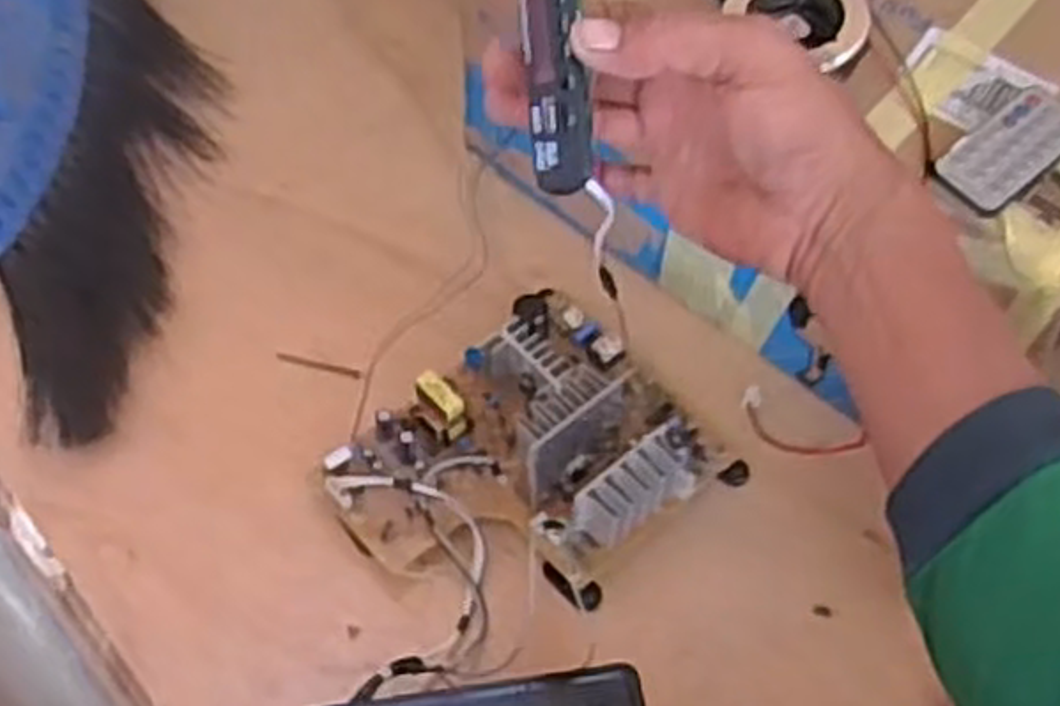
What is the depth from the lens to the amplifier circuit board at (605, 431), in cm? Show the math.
Edge pixels: (540, 289), (738, 487)
Physical size across the line of sight ≈ 15.9 cm
Size in pixels = √((738 - 540)² + (487 - 289)²) = 280 px
Focal length ≈ 1320 px
Depth = focal length × physical size / size in pixels = 1320 × 15.9 / 280 = 75.0 cm
